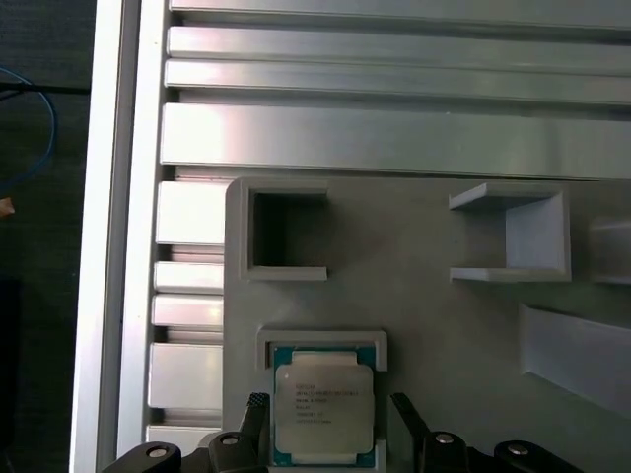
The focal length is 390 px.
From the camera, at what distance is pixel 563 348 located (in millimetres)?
157

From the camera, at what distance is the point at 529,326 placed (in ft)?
0.592

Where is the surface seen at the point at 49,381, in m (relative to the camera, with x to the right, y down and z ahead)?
(-0.707, 0.374, 1.023)

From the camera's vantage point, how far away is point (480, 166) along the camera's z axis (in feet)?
0.635

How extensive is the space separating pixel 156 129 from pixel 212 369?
4.79 inches

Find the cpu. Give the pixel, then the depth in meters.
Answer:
[323, 404], 0.167 meters

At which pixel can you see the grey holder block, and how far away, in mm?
[445, 325], 185 mm

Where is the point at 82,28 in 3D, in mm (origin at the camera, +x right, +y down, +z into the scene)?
(-644, -588, 1063)

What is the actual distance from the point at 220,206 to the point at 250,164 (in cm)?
2.6

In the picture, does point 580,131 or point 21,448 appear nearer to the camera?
point 580,131

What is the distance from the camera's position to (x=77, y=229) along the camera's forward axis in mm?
1043

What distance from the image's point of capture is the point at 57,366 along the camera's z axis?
1025 mm

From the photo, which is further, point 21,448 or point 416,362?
point 21,448

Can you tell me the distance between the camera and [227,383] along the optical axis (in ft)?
0.598

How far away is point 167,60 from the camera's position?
196mm

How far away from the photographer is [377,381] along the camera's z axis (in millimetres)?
183

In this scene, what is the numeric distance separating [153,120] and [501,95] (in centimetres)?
17.6

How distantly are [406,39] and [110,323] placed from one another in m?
0.205
